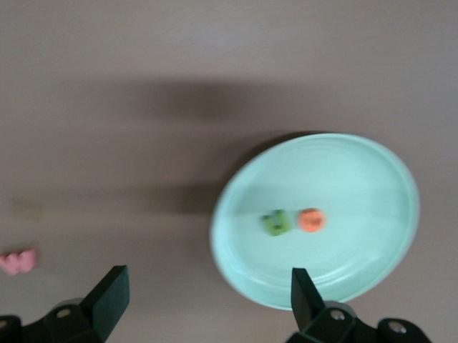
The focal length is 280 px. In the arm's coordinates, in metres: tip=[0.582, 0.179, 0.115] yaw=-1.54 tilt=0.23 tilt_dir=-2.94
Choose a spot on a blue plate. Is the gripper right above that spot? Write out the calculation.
Blue plate: pixel (347, 176)
Spot straight below the gripper: (213, 192)
Offset right in the picture ≈ 0.132 m
Offset up in the picture ≈ 0.015 m
Picture right, in the arm's axes = (cos(yaw), sin(yaw)) = (cos(-1.54), sin(-1.54)) = (0.031, -1.000)
Picture up, in the arm's axes = (-sin(yaw), cos(yaw)) = (1.000, 0.031)
Move = offset right × picture right + offset up × picture up = 0.132 × (0.031, -1.000) + 0.015 × (1.000, 0.031) = (0.019, -0.132) m
Goal = tip + move = (0.582, 0.179) + (0.019, -0.132) = (0.601, 0.047) m
Length of the move = √(0.019² + (-0.132)²) = 0.133 m
Lined up (within 0.02 m)? 0.133 ≥ 0.02, so no
